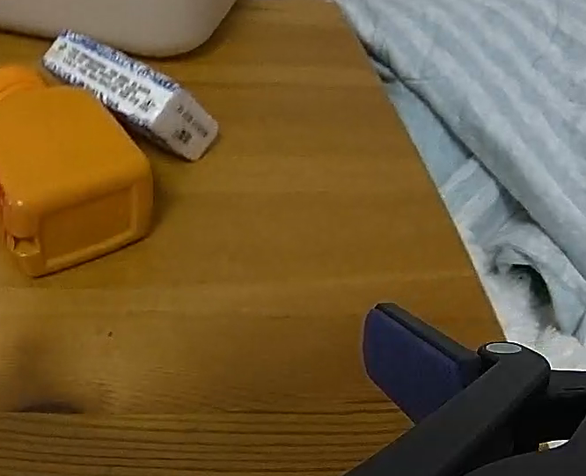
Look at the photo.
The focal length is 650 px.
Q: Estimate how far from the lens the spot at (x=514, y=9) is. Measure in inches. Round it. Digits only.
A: 16
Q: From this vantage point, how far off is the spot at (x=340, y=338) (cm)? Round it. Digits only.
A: 22
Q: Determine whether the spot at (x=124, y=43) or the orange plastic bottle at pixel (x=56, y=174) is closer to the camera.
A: orange plastic bottle at pixel (x=56, y=174)
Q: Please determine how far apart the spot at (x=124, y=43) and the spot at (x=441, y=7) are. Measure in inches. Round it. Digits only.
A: 8
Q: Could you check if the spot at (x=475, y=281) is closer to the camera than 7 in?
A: no
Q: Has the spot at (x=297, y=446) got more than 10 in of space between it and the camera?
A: no
